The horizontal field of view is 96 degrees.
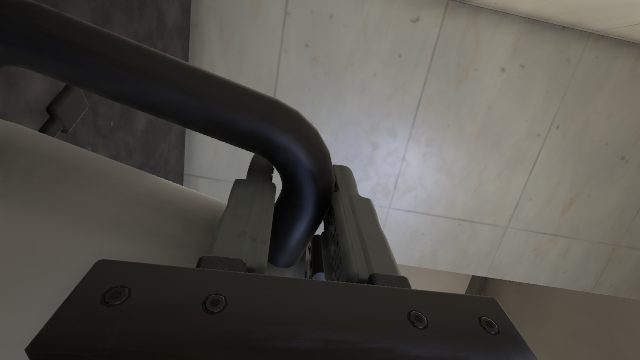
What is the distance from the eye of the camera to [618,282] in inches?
30.10

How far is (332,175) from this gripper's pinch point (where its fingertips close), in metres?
0.034

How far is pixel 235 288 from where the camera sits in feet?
0.198

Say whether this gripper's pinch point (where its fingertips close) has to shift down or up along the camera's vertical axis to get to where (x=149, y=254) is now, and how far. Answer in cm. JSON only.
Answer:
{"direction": "down", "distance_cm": 2.9}

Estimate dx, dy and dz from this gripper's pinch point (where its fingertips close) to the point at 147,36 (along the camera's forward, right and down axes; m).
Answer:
(0.264, -0.239, -0.209)

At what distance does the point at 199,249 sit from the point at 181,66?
0.245ft

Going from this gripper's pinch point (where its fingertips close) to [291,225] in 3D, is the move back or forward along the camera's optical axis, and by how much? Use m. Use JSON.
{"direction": "back", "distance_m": 0.026}

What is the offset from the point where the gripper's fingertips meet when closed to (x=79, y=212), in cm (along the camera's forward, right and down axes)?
(-4.0, -8.4, 1.2)

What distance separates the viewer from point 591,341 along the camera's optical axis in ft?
4.724

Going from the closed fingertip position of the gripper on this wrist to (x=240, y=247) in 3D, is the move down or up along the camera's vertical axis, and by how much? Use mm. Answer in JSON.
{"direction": "down", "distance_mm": 18}

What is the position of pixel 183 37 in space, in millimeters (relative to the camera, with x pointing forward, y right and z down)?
(528, -250, -261)

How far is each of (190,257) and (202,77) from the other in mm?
73

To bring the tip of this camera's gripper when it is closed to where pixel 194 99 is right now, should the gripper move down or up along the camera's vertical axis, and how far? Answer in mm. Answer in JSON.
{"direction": "up", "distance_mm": 29}

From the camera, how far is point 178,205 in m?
0.140

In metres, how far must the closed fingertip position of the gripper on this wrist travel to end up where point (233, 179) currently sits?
0.525

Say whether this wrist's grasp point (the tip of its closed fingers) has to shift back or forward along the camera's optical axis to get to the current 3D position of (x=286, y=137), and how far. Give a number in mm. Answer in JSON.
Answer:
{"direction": "back", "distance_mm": 46}

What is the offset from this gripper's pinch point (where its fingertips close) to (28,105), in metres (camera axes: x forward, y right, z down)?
(0.104, -0.249, -0.068)

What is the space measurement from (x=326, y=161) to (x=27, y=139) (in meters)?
0.138

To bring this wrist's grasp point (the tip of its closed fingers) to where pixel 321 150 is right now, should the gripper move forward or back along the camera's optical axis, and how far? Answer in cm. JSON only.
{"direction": "back", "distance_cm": 3.7}

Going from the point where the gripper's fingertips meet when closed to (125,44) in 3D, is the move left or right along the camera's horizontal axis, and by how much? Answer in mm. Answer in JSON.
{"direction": "left", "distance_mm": 54}
